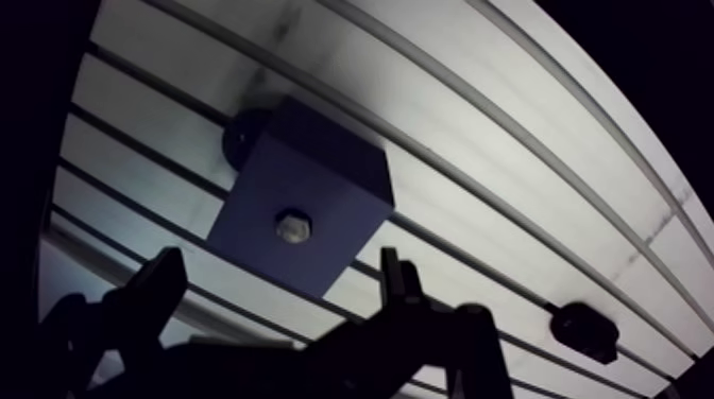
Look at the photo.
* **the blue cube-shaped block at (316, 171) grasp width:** 7.4 centimetres.
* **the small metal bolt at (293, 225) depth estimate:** 20.5 centimetres.
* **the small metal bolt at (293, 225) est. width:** 1.7 centimetres.
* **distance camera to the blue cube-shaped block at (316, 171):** 19.3 centimetres.
